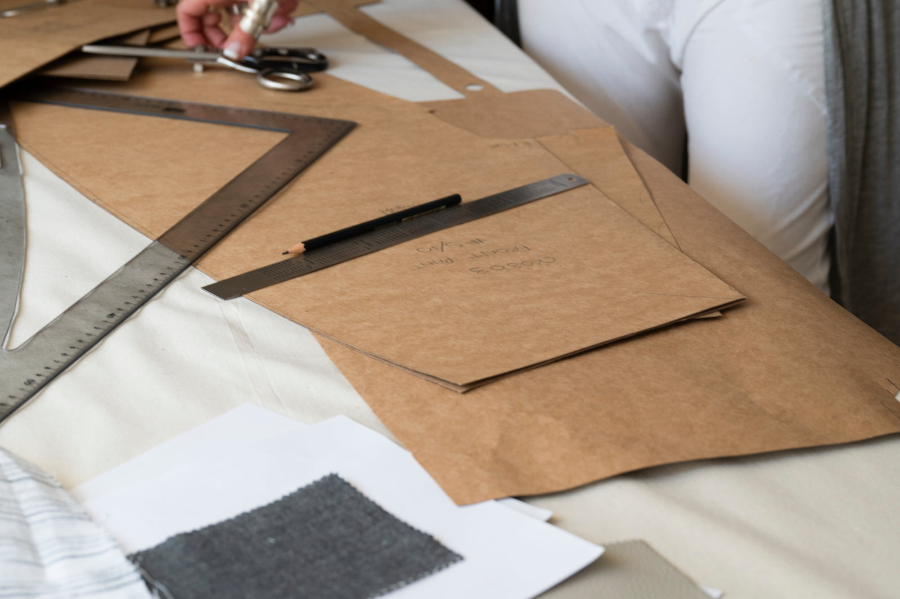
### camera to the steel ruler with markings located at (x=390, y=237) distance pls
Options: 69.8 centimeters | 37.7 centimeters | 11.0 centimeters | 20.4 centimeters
69.8 centimeters

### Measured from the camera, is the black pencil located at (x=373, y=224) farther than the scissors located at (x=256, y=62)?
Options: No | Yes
No

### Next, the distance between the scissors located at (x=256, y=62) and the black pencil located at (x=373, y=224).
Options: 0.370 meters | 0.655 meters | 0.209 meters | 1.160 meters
0.370 meters

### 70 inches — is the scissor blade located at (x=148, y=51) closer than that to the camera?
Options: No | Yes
Yes

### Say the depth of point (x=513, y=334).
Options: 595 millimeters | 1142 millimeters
595 millimeters

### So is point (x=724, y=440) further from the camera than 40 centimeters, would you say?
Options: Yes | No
Yes

